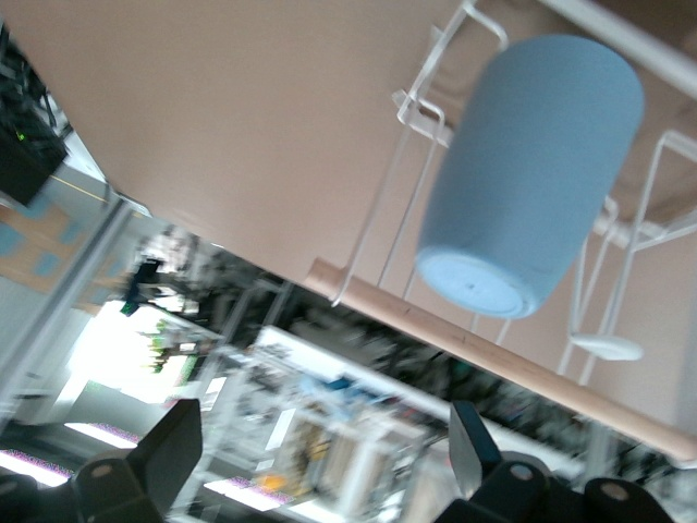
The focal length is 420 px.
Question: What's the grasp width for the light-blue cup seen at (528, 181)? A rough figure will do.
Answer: 67 mm

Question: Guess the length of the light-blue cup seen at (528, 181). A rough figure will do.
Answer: 120 mm

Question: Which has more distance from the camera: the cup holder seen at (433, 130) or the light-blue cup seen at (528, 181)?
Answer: The cup holder

